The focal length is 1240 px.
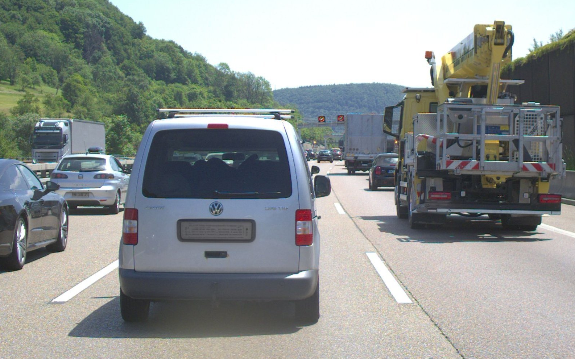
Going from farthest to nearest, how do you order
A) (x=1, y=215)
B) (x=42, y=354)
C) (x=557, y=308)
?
(x=1, y=215)
(x=557, y=308)
(x=42, y=354)

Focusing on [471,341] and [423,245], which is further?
[423,245]

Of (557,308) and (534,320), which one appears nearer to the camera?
(534,320)

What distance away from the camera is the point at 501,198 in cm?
2282

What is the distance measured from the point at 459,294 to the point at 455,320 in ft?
6.53

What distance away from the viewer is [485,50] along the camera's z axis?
22307 mm

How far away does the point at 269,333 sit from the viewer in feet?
34.1

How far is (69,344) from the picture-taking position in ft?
32.1

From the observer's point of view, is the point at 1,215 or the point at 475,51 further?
the point at 475,51

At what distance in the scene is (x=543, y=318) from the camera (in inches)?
447

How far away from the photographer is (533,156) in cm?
2199

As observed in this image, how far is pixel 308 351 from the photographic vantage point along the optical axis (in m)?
9.65

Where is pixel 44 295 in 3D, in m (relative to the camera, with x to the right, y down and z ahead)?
(-2.55, 1.21, 13.08)

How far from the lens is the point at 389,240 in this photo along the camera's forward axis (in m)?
20.6

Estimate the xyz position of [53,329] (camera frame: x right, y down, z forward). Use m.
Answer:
(-1.98, 1.26, 10.54)

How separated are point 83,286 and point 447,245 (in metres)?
7.78

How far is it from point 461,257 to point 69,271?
5.64 meters

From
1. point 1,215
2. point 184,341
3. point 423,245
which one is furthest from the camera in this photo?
point 423,245

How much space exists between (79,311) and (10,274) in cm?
364

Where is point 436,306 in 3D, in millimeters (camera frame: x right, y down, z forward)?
(1457, 1229, 12124)

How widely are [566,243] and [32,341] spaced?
12.8 metres

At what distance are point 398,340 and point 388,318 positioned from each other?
1.38 metres

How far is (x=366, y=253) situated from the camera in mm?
18376
